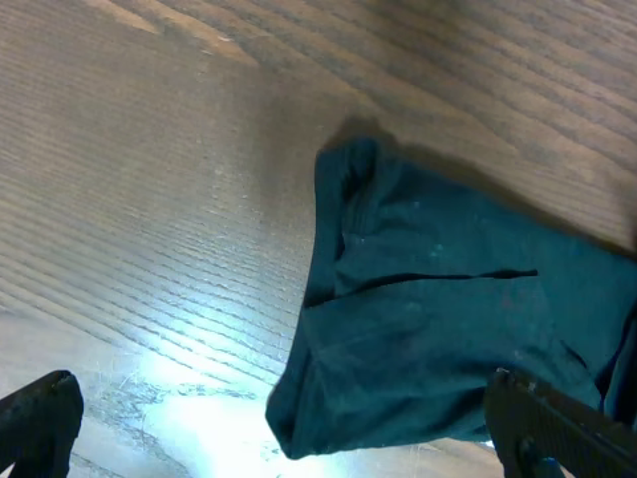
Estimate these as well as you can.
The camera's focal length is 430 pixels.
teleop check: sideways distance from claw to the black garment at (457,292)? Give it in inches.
3.9 to the right
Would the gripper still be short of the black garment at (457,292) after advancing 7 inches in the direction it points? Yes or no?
no
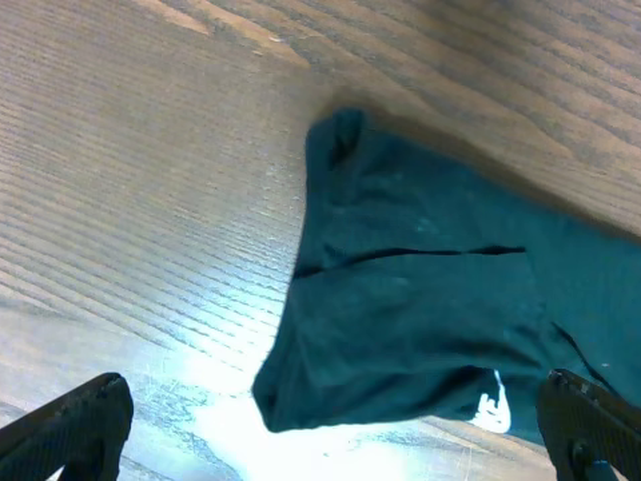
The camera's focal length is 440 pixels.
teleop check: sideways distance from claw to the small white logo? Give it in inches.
3.6 to the right
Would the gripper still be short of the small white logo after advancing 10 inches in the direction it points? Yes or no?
no
